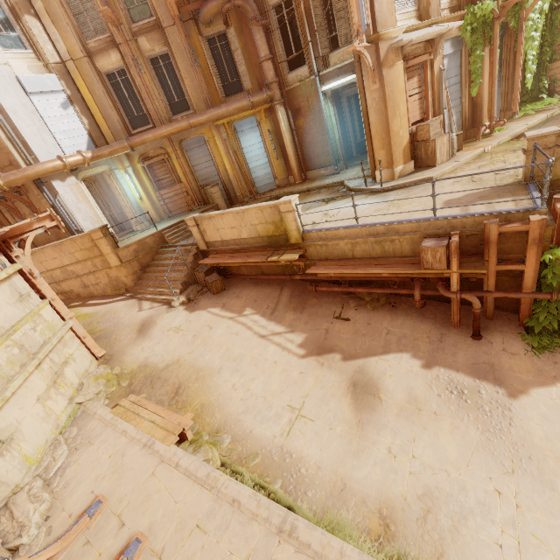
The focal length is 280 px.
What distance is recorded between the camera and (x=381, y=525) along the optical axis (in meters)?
4.87

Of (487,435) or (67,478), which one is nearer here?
(487,435)

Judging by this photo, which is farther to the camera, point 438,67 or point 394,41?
point 438,67

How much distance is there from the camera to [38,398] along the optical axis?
7.25 metres

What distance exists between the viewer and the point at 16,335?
7277mm

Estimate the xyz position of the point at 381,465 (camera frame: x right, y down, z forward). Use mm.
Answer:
(2072, 3762, 5691)

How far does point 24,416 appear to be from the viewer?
678 cm

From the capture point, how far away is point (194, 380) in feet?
27.3

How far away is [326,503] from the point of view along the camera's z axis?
17.2ft

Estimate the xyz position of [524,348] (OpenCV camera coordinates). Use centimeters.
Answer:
(594, 167, 680)

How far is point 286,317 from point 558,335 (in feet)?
23.4

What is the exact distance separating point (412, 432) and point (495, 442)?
1.52 metres

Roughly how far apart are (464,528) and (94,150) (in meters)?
17.8

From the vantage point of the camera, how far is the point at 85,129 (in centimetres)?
1348

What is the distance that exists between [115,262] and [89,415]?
740cm

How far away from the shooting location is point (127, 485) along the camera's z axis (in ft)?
18.7

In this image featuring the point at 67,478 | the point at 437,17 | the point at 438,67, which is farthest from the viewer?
the point at 438,67

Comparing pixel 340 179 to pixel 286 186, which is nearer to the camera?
pixel 340 179

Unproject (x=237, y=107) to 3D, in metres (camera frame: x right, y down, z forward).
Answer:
(-2.08, -8.45, 13.70)

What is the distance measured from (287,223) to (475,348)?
6.36 m

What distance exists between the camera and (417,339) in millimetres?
7785

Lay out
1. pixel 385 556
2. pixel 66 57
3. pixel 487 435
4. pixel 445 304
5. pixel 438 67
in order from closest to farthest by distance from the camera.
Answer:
1. pixel 385 556
2. pixel 487 435
3. pixel 445 304
4. pixel 438 67
5. pixel 66 57

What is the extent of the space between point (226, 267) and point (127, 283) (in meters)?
5.55
